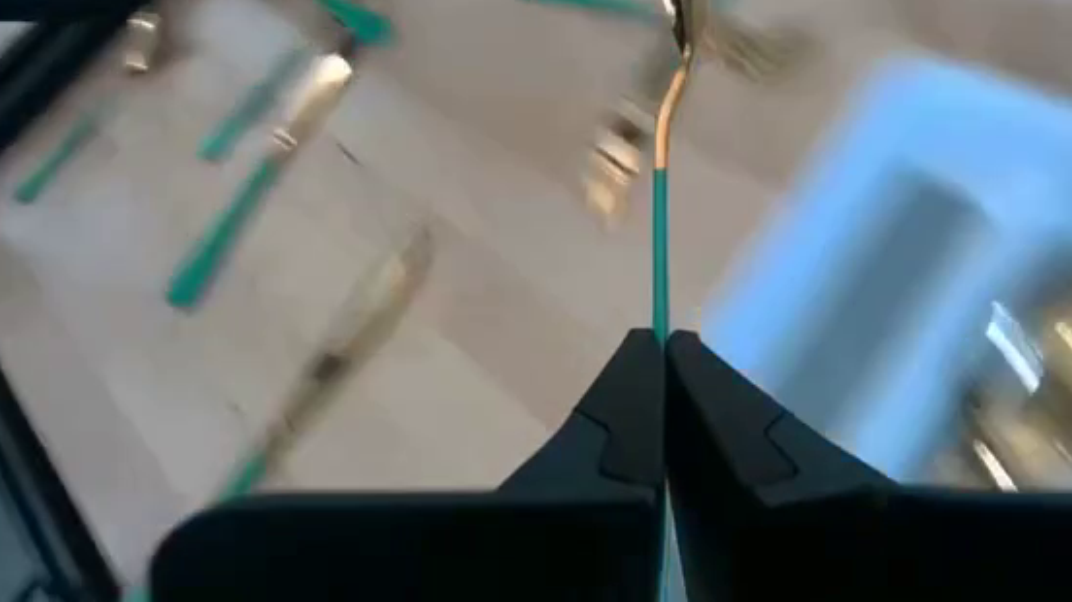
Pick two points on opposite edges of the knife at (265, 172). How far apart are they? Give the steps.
Actual size: about 19.6 cm
Endpoints: (177, 306), (354, 39)
Size in the image = sqrt((354 - 177)^2 + (306 - 39)^2) = 320 px
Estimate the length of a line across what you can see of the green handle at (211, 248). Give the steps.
Actual size: about 10.4 cm
Endpoints: (173, 306), (273, 157)
Size in the image = sqrt((273 - 173)^2 + (306 - 157)^2) = 179 px
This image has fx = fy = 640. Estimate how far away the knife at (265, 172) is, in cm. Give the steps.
Distance = focal length * actual size / size in the image = 640 * 19.6 / 320 = 39.2 cm
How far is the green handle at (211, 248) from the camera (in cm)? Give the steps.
Distance = focal length * actual size / size in the image = 640 * 10.4 / 179 = 37.2 cm
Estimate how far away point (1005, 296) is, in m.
0.232
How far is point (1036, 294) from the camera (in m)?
0.224
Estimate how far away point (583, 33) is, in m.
0.351
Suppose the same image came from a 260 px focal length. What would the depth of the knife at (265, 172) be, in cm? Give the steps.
Distance = focal length * actual size / size in the image = 260 * 19.6 / 320 = 15.9 cm
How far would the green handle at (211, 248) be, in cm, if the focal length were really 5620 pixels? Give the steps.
Distance = focal length * actual size / size in the image = 5620 * 10.4 / 179 = 326.5 cm
